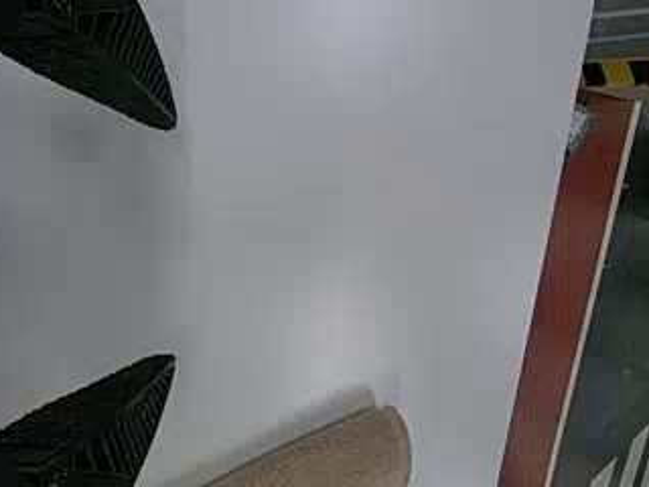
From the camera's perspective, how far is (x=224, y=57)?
0.211 metres

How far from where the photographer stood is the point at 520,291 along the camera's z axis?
436 mm

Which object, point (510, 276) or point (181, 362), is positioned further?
point (510, 276)

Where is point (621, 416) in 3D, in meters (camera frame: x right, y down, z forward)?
(2.607, 1.524, 3.671)

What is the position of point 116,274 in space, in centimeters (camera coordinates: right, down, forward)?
(-9.6, 1.5, 20.9)

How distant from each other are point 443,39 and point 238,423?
0.921 feet

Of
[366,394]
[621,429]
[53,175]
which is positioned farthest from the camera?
[621,429]

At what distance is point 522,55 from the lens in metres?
0.342

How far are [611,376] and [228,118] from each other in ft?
12.897

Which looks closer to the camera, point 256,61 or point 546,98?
point 256,61

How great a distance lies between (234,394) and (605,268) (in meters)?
3.033

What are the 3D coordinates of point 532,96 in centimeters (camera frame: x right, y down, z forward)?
(17.8, -12.6, 36.4)

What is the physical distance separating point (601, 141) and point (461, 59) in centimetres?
241.2

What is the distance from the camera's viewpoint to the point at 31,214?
0.184 m

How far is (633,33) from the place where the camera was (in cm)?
160.5

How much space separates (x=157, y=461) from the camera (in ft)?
0.810

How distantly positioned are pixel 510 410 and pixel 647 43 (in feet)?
5.771

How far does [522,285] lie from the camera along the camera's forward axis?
435 mm

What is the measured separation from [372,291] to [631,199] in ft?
10.131

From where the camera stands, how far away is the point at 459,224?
351mm

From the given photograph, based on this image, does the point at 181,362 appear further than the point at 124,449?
Yes

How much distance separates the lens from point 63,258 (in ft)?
0.639

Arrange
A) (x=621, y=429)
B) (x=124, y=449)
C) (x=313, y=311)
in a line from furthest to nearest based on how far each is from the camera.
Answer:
1. (x=621, y=429)
2. (x=313, y=311)
3. (x=124, y=449)
